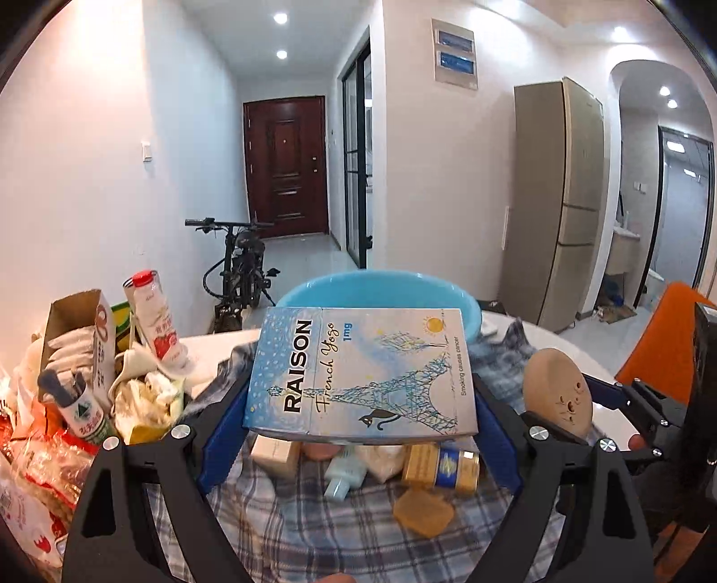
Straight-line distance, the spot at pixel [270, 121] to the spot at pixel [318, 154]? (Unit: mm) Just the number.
876
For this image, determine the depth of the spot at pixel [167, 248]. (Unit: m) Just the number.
1.196
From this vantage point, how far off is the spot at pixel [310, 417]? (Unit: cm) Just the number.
8.9
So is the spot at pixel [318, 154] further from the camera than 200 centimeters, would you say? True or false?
True
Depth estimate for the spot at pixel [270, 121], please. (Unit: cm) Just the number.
324.3
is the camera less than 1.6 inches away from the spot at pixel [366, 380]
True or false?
False
